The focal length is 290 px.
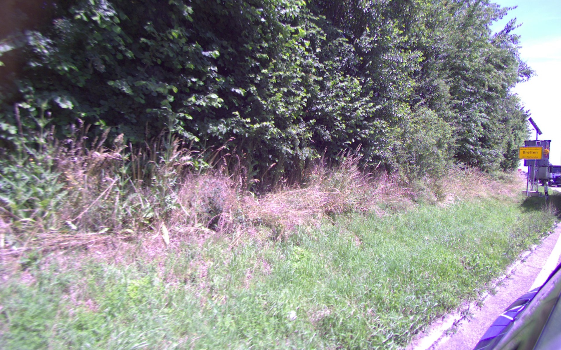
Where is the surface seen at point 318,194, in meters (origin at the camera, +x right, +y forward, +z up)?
(0.82, 5.74, -0.43)

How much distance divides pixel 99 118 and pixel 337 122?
4.93 meters

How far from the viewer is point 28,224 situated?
3327 millimetres

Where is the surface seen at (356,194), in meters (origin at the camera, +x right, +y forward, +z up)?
(1.85, 6.69, -0.51)

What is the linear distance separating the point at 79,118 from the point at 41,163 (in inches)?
42.9

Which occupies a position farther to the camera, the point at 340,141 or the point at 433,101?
the point at 433,101

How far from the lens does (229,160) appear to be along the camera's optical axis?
5875 mm

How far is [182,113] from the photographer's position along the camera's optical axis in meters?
4.70

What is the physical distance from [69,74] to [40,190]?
59.5 inches

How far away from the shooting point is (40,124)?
12.7 ft

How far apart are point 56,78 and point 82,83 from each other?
0.51 m

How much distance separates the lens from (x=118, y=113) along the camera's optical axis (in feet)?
14.8

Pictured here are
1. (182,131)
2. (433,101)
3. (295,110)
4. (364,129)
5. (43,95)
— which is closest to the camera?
(43,95)

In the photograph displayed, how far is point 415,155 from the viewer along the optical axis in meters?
10.2

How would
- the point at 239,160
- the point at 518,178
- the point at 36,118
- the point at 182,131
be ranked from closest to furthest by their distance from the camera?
the point at 36,118 < the point at 182,131 < the point at 239,160 < the point at 518,178

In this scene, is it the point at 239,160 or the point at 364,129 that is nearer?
the point at 239,160

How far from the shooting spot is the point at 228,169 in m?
5.78

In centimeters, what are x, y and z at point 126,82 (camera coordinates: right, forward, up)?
(-204, 393, 117)

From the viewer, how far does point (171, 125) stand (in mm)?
4174

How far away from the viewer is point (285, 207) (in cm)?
558

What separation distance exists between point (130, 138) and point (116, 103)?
57 cm

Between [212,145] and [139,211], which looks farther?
[212,145]

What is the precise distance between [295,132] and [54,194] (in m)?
4.22
